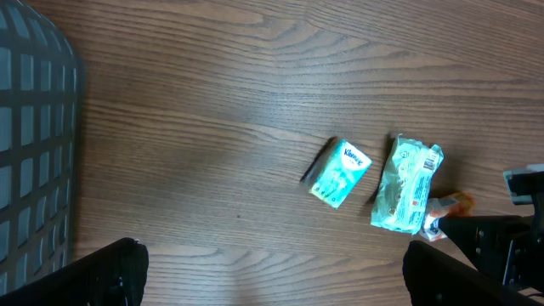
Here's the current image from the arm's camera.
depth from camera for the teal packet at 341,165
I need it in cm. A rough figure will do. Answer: 32
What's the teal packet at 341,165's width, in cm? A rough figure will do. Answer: 7
